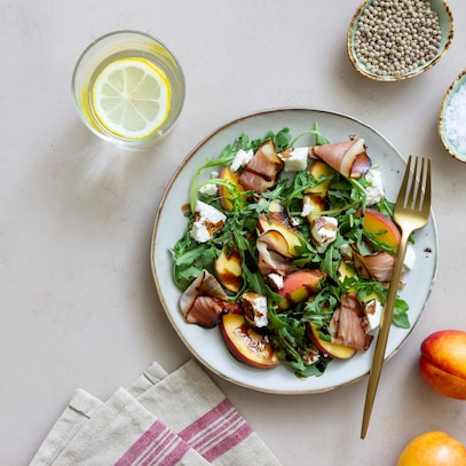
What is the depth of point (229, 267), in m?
0.77
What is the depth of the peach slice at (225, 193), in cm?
77.2
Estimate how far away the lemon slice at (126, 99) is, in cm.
76.4
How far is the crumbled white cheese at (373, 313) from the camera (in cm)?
76.4
